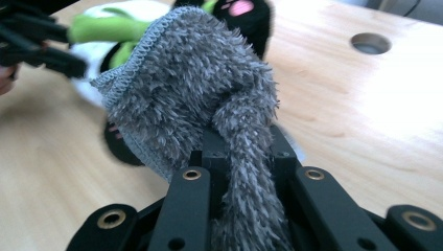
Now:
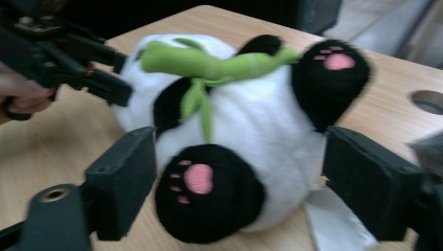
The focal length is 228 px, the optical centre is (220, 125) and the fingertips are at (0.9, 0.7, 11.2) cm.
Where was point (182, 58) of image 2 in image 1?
[107, 25]
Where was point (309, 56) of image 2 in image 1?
[218, 7]
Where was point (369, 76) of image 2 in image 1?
[270, 16]
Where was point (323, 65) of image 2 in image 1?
[228, 12]
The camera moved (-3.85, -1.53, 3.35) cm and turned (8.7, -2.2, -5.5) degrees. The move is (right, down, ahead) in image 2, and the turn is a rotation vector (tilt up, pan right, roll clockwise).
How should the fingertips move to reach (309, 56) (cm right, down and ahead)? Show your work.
In image 1: (218, 7)
Lens distortion: small
Without the rotation = (218, 7) rotated by (-8.7, 2.2, 5.5) degrees = (236, 49)
Parallax in x = 236 - 309 = -73 px
Pixels from centre = 236 - 220 = 16 px
Depth = (focal length * move right - pixels from centre * move ahead) / parallax = (228 * (-3.85) - 16 * 3.35) / (-73) = (-877.8 - 53.6) / (-73) = -931.4 / (-73) = 12.8 cm
Right of the camera = (x - centre x) * depth / focal length = (309 - 220) * 12.8 / 228 = 5.0 cm
Down from the camera = (y - centre y) * depth / focal length = (56 - 125) * 12.8 / 228 = -3.9 cm
Offset = (right, down, depth) - fingertips = (5.0, -3.9, 12.8) - (0.9, 0.7, 11.2) = (4.1, -4.6, 1.6) cm
Between the fingers? no
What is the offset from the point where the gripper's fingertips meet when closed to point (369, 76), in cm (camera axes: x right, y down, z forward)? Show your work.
In image 1: (270, 16)
Lens distortion: small
Without the rotation = (270, 16) rotated by (-8.7, 2.2, 5.5) degrees = (284, 60)
Parallax in x = 284 - 369 = -85 px
Pixels from centre = 284 - 220 = 64 px
Depth = (focal length * move right - pixels from centre * move ahead) / parallax = (228 * (-3.85) - 64 * 3.35) / (-85) = (-877.8 - 214.4) / (-85) = -1092.2 / (-85) = 12.8 cm
Right of the camera = (x - centre x) * depth / focal length = (369 - 220) * 12.8 / 228 = 8.4 cm
Down from the camera = (y - centre y) * depth / focal length = (76 - 125) * 12.8 / 228 = -2.8 cm
Offset = (right, down, depth) - fingertips = (8.4, -2.8, 12.8) - (0.9, 0.7, 11.2) = (7.5, -3.5, 1.6) cm
Between the fingers? no
